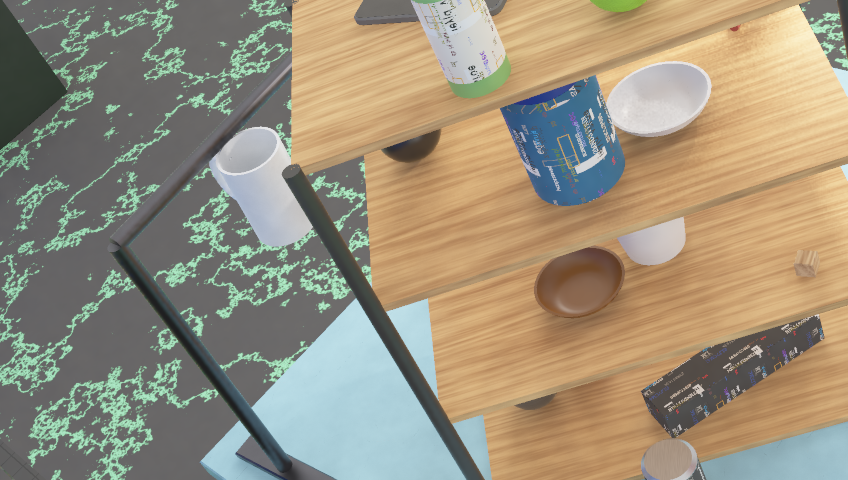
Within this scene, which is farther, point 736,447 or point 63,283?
point 63,283

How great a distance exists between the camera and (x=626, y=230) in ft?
3.606

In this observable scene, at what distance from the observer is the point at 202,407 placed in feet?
8.648

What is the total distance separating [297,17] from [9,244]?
234.3 centimetres

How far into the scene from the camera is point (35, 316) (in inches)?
120.54

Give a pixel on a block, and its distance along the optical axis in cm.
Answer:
(806, 263), 119.9 cm

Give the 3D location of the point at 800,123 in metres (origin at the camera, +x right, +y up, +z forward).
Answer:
(0.326, 0.101, 1.106)

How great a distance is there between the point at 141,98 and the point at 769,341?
8.439 ft

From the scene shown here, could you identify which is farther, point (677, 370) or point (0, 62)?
point (0, 62)

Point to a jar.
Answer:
(567, 142)

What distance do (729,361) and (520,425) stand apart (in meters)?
0.246

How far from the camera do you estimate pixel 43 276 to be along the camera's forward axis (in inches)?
124.55

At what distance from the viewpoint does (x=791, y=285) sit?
47.70 inches

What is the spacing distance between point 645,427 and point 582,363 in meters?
0.180

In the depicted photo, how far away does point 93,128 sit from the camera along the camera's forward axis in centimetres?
356.8

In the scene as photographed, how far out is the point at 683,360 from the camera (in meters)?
1.418

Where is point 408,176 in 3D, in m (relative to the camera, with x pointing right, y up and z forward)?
(-0.015, 0.062, 1.252)

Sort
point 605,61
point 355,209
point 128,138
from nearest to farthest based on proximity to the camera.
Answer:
point 605,61, point 355,209, point 128,138

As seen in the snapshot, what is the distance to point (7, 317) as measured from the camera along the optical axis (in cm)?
310.0
